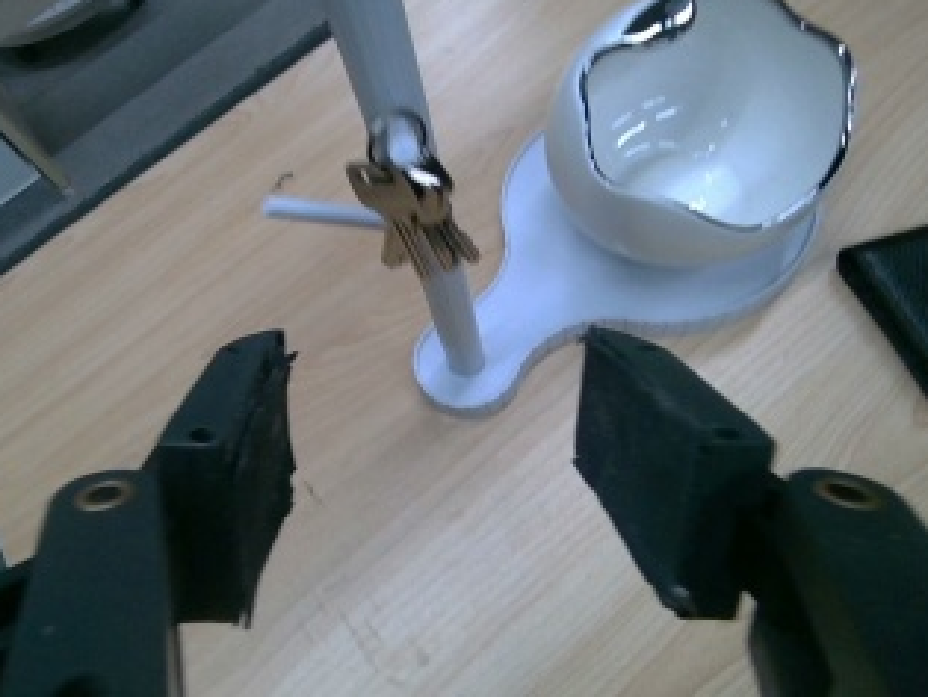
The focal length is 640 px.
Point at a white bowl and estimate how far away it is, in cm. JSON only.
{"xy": [698, 131], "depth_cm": 36.2}
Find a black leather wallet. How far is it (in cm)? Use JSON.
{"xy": [920, 276], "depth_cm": 30.3}
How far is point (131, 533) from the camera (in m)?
0.062
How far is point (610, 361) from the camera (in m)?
0.093
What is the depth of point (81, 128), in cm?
157.3
